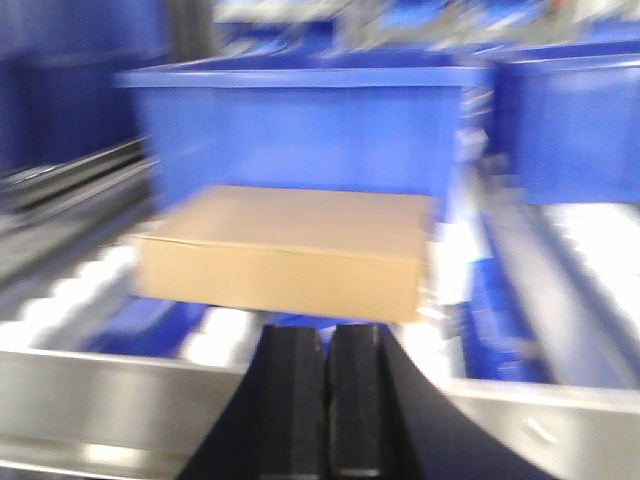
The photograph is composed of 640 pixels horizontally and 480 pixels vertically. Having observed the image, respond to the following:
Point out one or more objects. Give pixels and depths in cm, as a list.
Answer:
- lip (110,394): 30.1 cm
- box (285,250): 36.7 cm

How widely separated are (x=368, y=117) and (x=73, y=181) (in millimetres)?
463

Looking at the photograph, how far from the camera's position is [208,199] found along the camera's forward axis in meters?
0.488

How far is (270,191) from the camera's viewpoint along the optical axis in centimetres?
49.9

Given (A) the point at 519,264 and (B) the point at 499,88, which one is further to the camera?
(B) the point at 499,88

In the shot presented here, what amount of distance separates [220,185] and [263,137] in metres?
0.073

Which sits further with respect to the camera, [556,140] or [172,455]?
[556,140]

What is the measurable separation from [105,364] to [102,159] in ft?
1.793

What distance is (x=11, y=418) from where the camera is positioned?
1.033ft

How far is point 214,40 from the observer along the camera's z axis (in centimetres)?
99.4

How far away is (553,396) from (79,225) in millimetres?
509

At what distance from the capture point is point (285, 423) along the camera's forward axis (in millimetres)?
78

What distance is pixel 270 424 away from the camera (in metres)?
0.078

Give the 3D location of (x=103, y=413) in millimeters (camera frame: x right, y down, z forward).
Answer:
(-131, 116, 303)

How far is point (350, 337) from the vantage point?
0.104m

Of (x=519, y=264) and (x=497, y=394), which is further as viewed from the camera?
(x=519, y=264)

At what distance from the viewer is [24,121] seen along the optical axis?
0.747 meters

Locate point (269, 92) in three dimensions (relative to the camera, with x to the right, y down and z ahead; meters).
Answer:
(-0.048, -0.126, 0.475)
